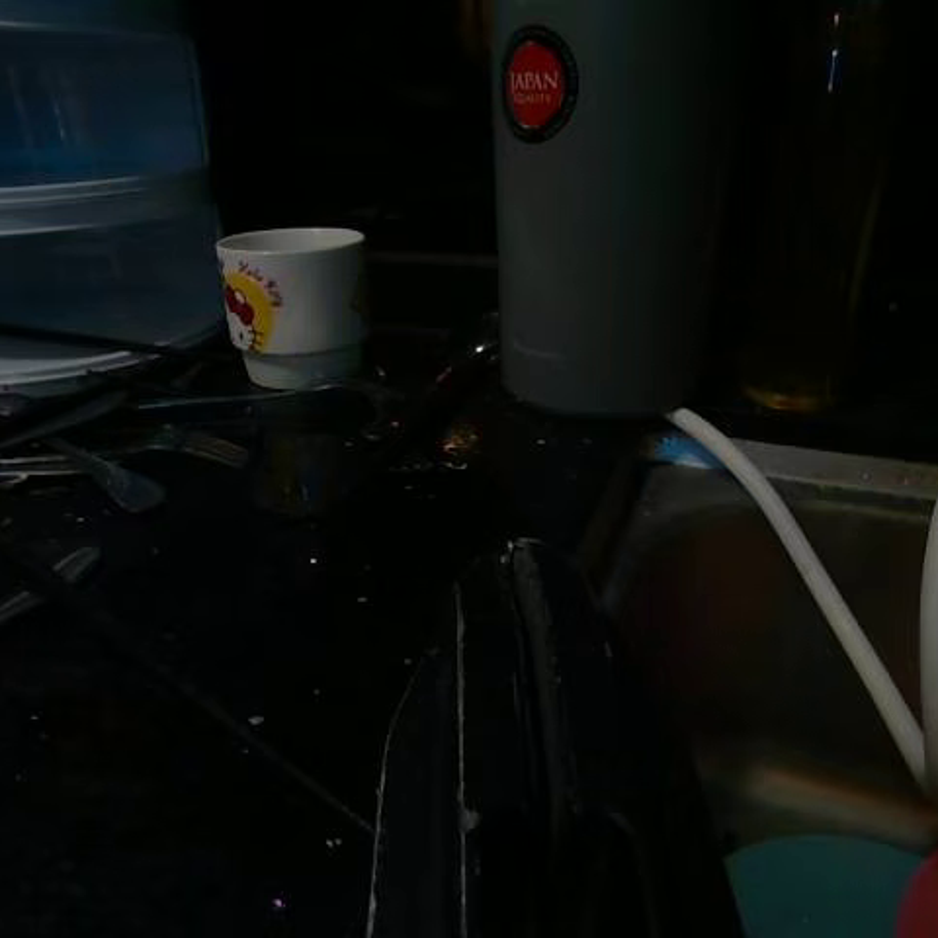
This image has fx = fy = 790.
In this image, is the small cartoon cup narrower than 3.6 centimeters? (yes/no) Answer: No.
